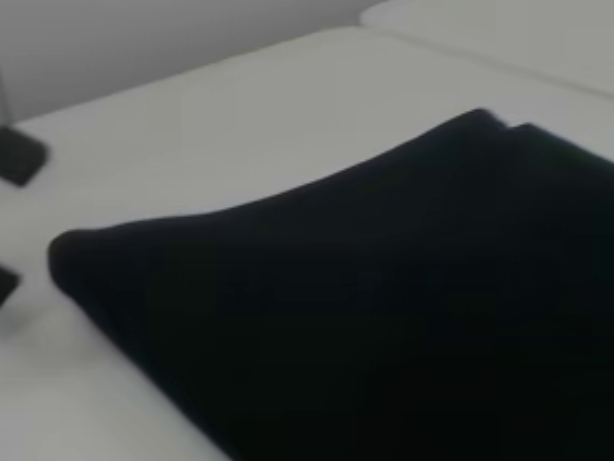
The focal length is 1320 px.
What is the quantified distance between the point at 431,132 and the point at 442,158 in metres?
0.037

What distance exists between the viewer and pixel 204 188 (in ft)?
2.059

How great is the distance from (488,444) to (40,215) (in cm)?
31.6

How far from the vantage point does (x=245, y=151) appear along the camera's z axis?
66.3 centimetres

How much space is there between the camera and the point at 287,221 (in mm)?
549

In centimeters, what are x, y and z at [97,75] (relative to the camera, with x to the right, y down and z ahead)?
(-13.3, -9.9, 85.2)

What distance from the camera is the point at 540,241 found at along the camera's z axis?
495 mm

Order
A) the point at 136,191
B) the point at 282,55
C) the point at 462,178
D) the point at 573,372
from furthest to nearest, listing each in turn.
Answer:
1. the point at 282,55
2. the point at 136,191
3. the point at 462,178
4. the point at 573,372

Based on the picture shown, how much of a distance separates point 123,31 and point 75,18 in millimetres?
32

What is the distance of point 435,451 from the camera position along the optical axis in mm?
383

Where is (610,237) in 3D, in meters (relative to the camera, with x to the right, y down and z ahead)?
(0.113, 0.002, 0.489)

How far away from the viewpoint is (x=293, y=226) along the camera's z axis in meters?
0.546

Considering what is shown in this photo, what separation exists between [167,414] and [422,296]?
3.89 inches

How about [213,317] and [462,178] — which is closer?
[213,317]

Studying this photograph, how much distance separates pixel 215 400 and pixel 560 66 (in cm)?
34.4

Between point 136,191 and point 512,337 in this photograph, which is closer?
point 512,337

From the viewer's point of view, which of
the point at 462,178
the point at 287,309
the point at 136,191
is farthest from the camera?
the point at 136,191

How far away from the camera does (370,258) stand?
49.9cm

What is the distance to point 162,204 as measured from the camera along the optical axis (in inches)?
24.26

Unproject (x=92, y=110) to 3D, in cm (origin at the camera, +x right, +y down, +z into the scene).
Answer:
(-12.3, -6.9, 77.2)

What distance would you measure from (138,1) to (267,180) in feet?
0.892

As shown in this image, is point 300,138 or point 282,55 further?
point 282,55

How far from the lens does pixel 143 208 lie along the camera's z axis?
24.30 inches
